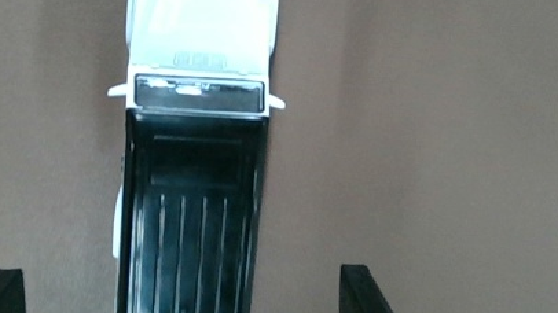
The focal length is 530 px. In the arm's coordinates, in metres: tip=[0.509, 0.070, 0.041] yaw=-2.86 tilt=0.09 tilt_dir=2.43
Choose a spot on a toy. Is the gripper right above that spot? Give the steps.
Toy: pixel (193, 203)
Spot straight below the gripper: (185, 274)
Error right in the picture ≈ 0.004 m
Error up in the picture ≈ 0.023 m
Picture right, in the arm's axes = (cos(yaw), sin(yaw)) = (cos(-2.86), sin(-2.86)) = (-0.961, -0.278)
Picture up, in the arm's axes = (-sin(yaw), cos(yaw)) = (0.278, -0.961)
Move = error right × picture right + error up × picture up = 0.004 × (-0.961, -0.278) + 0.023 × (0.278, -0.961) = (0.003, -0.023) m
New position = tip + move = (0.509, 0.070) + (0.003, -0.023) = (0.512, 0.047) m
Distance to move = √(0.003² + (-0.023)²) = 0.023 m
Lined up (within 0.02 m)? 0.023 ≥ 0.02, so no
